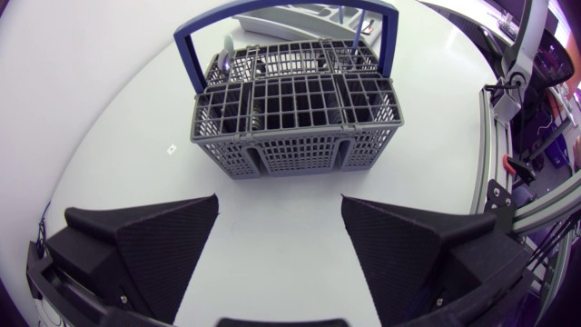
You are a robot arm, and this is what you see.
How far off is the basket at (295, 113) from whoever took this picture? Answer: 19.5cm
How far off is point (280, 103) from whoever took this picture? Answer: 20.7cm
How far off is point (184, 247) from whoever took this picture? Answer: 6.9cm
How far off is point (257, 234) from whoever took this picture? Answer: 25.8cm
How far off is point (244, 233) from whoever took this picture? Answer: 26.0cm
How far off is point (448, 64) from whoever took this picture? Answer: 37.4cm
